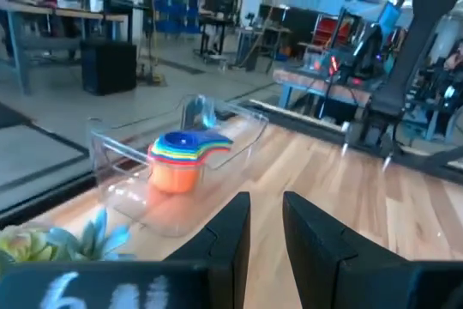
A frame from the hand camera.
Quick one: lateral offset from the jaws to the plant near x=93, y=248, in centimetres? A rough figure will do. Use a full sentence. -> The sideways correction needed to align the end effector with the plant near x=93, y=248 is 12 cm to the left.
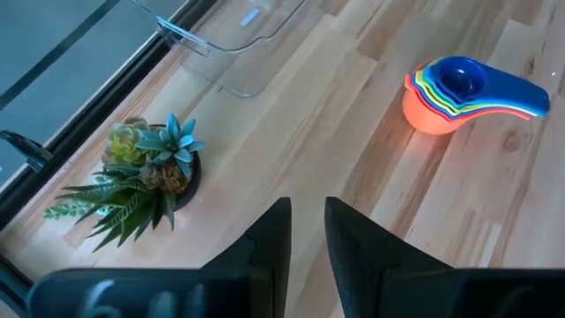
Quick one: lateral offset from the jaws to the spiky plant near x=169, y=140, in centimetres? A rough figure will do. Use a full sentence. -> The sideways correction needed to align the end effector with the spiky plant near x=169, y=140 is 12 cm to the left.
